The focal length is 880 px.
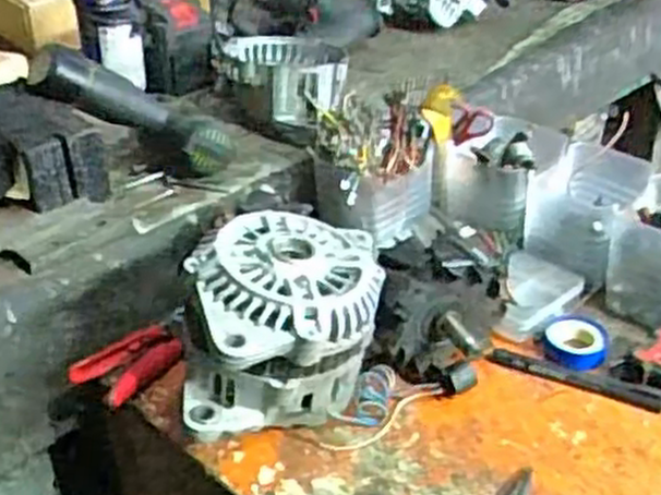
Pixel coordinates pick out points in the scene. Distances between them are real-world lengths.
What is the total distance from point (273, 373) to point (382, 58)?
628 millimetres

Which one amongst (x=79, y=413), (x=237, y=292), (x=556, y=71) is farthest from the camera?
(x=556, y=71)

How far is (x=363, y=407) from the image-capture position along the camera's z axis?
677mm

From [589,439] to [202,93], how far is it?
60.8cm

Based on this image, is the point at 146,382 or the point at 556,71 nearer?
the point at 146,382

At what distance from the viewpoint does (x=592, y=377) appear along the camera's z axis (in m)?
0.71

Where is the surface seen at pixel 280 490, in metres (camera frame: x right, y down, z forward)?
(-0.035, 0.171, 0.621)

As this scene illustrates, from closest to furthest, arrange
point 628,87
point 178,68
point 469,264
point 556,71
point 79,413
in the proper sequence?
point 469,264, point 79,413, point 178,68, point 556,71, point 628,87

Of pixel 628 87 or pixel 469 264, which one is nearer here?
pixel 469 264

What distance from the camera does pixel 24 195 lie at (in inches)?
28.93

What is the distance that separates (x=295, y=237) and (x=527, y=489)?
24.2cm

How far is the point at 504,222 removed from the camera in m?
0.85

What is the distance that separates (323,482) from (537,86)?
0.65 m

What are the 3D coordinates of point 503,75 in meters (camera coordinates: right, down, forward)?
(0.216, -0.215, 1.091)

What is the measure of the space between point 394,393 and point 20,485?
1.113ft

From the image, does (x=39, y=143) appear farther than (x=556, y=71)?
No

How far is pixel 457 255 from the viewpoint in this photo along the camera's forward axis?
67.7 centimetres

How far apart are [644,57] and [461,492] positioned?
89.9 centimetres

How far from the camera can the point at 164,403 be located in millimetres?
711

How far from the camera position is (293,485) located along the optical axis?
62.4 cm

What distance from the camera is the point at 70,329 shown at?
0.73 meters

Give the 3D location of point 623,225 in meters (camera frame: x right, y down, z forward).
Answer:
(0.253, -0.019, 0.760)

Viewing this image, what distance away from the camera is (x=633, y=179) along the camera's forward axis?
0.86 m
